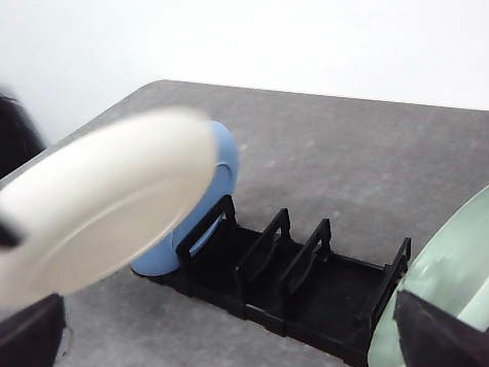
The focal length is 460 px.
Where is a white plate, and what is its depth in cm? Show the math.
Pixel: (103, 197)
Opposite edges: (51, 154), (119, 267)
Size in pixels = √((119 - 51)² + (267 - 154)²) = 132 px
Real size ≈ 9.8 cm
Distance = focal length × real size / size in pixels = 460 × 9.8 / 132 = 34.2 cm
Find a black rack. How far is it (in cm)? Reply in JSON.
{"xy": [320, 297], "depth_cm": 51.1}
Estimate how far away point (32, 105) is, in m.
1.668
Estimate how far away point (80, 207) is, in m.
0.311
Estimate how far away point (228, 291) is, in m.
0.547
